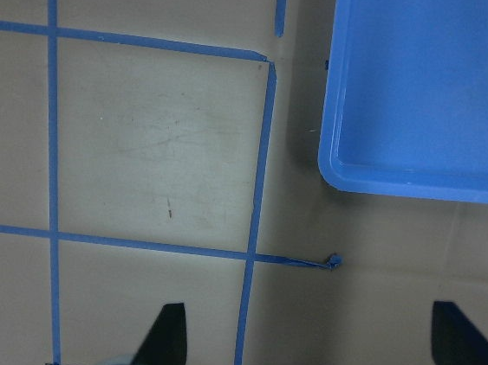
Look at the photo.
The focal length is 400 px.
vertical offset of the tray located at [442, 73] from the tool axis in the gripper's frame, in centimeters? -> up by 12.4 cm
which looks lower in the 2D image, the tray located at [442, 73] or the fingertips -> the fingertips
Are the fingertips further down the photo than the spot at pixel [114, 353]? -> no
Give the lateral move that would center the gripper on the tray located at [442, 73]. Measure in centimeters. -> right by 16.6 cm
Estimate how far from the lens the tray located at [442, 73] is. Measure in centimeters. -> approximately 43.9 cm
